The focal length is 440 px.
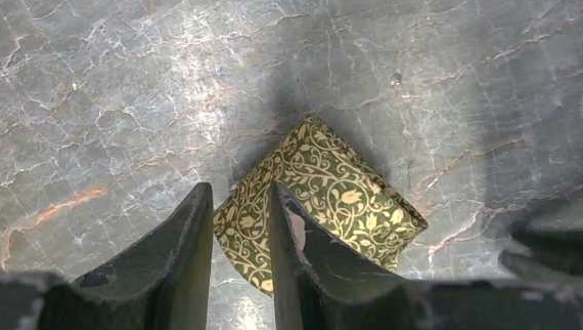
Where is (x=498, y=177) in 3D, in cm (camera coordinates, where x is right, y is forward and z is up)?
(11.3, 25.7, -0.6)

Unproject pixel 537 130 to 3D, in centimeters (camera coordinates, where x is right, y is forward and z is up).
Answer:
(12.9, 24.7, 1.9)

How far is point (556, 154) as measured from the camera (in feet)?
0.826

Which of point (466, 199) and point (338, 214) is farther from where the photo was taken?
point (466, 199)

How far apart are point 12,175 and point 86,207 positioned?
1.92 inches

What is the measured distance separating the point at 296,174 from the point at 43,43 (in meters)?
0.157

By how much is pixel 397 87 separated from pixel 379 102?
12 millimetres

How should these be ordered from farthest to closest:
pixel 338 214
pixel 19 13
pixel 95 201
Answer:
pixel 95 201 > pixel 19 13 > pixel 338 214

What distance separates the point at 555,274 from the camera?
0.737ft

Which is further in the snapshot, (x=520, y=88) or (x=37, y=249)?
(x=37, y=249)

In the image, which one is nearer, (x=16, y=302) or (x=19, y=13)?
(x=16, y=302)

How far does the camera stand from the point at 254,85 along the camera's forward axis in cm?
23.5

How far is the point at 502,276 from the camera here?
0.922 ft

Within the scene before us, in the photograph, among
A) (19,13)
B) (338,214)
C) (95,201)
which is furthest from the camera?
(95,201)

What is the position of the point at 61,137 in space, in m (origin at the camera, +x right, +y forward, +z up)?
(-0.134, 0.245, 0.016)

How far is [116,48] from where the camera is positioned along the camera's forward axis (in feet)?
0.743

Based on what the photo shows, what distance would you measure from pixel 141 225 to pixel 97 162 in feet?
0.156

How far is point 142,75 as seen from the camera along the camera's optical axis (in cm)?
23.2

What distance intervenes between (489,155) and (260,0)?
14.9 cm

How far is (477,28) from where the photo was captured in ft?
0.741

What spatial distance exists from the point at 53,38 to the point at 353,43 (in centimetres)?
16.1

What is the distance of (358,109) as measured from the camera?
0.241 metres

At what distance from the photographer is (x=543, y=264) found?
0.233 metres
